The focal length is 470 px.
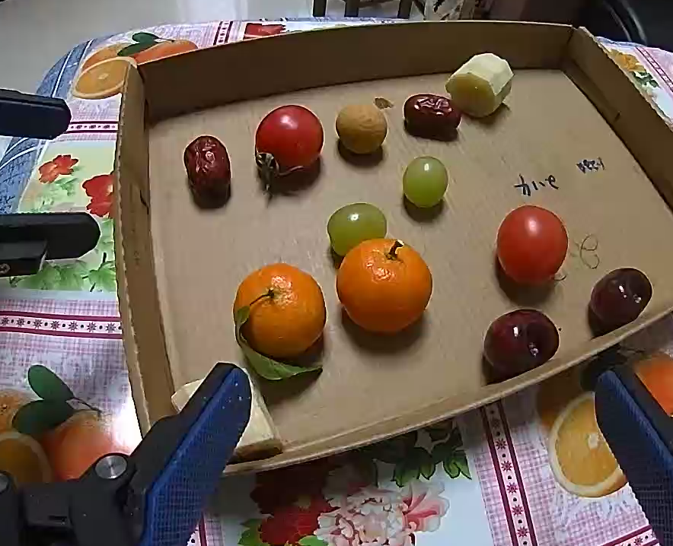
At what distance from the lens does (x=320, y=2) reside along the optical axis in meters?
1.702

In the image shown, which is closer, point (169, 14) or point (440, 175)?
point (440, 175)

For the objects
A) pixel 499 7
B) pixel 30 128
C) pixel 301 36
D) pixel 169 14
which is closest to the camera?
pixel 30 128

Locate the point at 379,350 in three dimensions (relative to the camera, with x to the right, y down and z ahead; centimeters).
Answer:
(1.7, 3.1, 18.5)

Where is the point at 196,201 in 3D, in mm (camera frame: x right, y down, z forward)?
(-68, -33, 218)

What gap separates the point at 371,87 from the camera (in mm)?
267

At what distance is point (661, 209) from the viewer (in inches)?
9.09

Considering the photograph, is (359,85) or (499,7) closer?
(359,85)

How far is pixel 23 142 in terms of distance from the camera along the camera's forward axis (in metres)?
0.237

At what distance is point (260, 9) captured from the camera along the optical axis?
1835 mm

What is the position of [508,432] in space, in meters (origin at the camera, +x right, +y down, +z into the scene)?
(0.066, 0.065, 0.172)

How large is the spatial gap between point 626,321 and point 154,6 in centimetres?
236.8

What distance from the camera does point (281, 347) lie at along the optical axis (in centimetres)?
16.4

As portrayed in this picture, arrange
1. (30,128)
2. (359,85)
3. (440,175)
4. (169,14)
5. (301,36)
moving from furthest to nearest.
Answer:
(169,14), (359,85), (301,36), (440,175), (30,128)

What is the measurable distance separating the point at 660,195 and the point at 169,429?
28.9 cm

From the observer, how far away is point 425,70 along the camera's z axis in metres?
0.276

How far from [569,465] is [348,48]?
24.6 cm

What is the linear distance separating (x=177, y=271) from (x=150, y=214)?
0.037 metres

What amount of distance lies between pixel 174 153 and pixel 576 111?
0.253 metres

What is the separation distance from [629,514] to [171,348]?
0.201 m

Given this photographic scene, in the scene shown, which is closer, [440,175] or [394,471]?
[394,471]

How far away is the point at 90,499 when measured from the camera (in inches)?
2.68

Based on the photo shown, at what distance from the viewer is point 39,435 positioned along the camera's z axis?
154 millimetres
